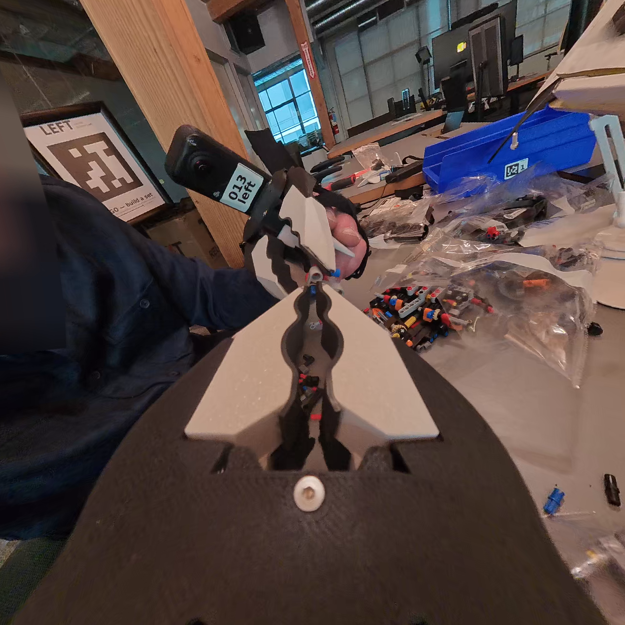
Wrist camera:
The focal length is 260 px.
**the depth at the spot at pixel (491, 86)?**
It's about 55.0 inches away.

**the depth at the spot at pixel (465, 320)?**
It's about 11.8 inches away.

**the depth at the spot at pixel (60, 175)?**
It's about 26.5 inches away.

